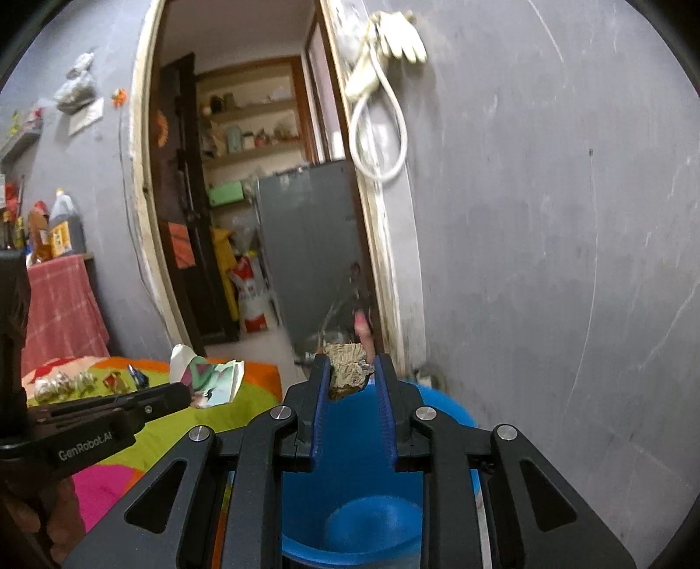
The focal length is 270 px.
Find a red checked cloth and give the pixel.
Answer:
(61, 307)

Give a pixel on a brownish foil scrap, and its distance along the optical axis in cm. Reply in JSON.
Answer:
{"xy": [347, 369], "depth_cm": 11.8}

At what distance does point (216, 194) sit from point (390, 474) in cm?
185.7

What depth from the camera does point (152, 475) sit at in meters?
0.043

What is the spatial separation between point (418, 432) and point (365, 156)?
2.693 ft

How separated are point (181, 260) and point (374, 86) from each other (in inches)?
53.51

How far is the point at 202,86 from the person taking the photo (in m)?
1.450

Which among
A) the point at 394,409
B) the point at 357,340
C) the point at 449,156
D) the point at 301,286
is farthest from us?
the point at 301,286

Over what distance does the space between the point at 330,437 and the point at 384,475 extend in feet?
0.457

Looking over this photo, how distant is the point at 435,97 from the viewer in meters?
0.518

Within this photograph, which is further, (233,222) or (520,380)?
(233,222)

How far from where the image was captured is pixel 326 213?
113.4 centimetres

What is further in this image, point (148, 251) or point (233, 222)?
point (233, 222)

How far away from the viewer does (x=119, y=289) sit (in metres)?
0.620

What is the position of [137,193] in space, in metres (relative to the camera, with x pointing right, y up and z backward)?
(-0.631, 0.295, -0.585)

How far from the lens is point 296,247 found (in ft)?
3.690

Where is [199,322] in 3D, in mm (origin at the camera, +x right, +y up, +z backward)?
(-910, -187, -1474)

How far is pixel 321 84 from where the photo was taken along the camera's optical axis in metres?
1.421

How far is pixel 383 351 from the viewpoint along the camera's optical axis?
998mm
